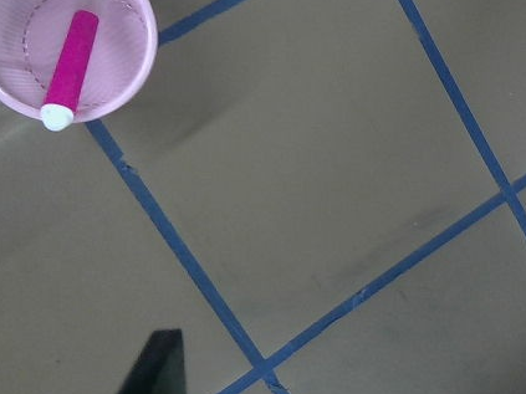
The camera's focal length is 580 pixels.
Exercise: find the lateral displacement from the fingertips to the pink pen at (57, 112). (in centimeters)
13.5 centimeters left, approximately.
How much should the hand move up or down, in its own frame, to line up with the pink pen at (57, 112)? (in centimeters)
You'd move 5.4 centimeters up.
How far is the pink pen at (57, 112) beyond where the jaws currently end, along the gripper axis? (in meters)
0.123 meters more.
